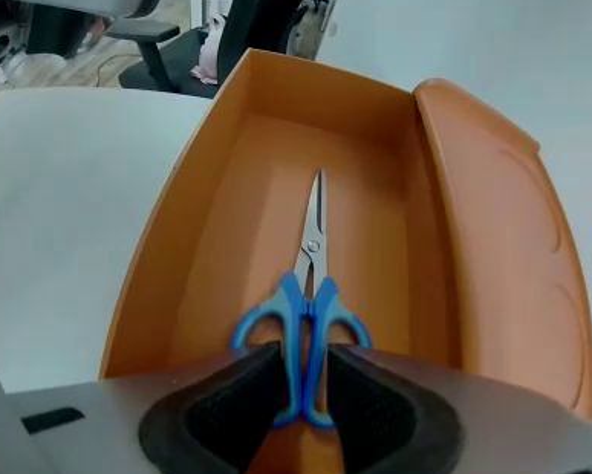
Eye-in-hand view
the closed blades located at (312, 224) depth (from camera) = 0.146 m
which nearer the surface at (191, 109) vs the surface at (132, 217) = The surface at (132, 217)
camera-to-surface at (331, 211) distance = 0.154 m
